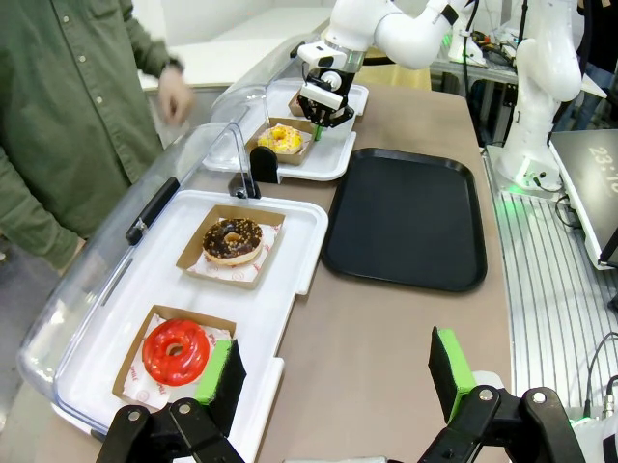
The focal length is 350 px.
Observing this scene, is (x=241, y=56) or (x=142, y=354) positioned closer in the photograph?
(x=142, y=354)

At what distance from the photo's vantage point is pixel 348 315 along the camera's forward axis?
1.532ft

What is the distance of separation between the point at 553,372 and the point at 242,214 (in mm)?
622

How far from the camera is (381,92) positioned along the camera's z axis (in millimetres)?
968

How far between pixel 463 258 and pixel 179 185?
42.9cm

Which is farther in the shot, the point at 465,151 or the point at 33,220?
the point at 465,151

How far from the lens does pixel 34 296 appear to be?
1.224 m

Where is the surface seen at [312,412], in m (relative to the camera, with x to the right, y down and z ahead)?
(-0.004, 0.191, 0.379)

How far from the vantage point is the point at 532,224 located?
75.6 centimetres

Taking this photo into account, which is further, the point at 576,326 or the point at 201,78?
the point at 201,78

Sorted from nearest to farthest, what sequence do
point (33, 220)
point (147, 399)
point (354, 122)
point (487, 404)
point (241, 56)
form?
point (487, 404), point (147, 399), point (33, 220), point (354, 122), point (241, 56)

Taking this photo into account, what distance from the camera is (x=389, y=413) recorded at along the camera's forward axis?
1.224 ft

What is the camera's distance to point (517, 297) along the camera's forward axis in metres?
0.619

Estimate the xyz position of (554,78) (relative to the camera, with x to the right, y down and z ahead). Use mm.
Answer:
(527, -378, 576)

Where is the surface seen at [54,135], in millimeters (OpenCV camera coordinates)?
(-429, -188, 437)

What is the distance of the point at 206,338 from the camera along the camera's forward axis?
1.372 ft

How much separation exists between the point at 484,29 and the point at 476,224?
1.885 metres

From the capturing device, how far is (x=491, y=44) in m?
1.378

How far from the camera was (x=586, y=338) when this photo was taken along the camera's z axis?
529mm

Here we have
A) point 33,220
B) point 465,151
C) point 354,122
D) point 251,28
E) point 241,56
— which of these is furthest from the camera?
point 251,28

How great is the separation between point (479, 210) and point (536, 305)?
23.6cm

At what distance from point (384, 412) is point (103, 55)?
708 millimetres

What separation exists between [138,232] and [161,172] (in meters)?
0.108
